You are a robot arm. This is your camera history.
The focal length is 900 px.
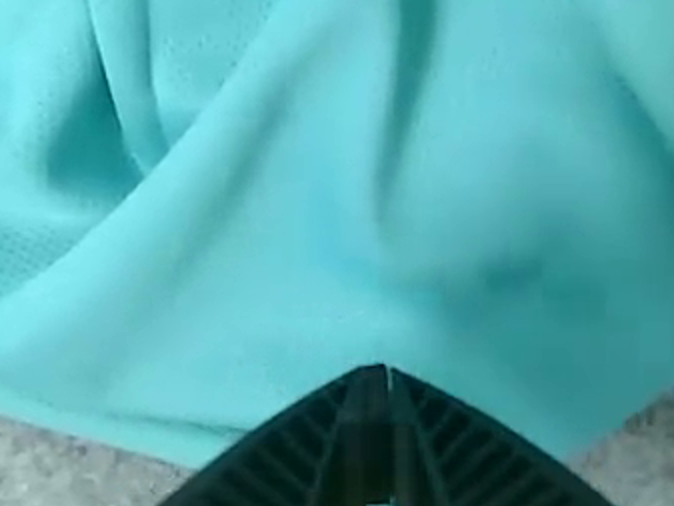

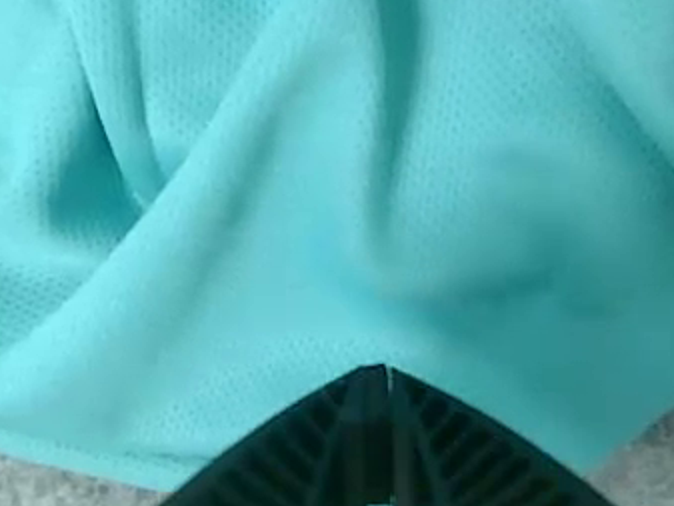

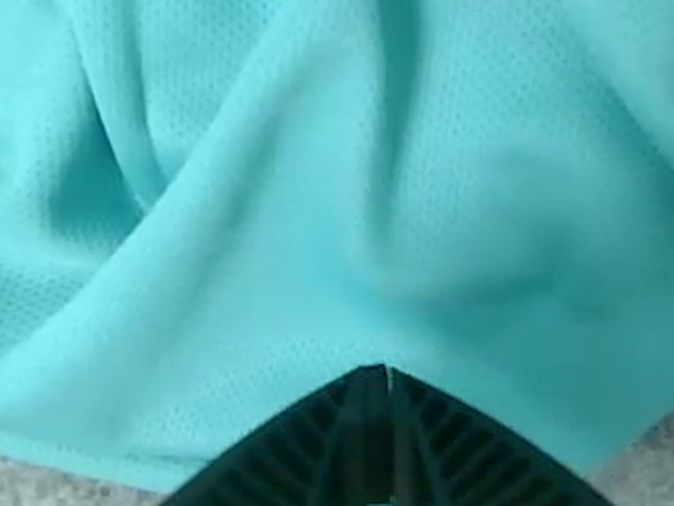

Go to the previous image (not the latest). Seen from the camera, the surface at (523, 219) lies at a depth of 11.9 centimeters.
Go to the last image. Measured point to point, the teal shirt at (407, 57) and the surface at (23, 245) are 6.2 centimeters apart.
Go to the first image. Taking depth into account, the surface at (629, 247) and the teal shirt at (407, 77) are 3.8 centimeters apart.
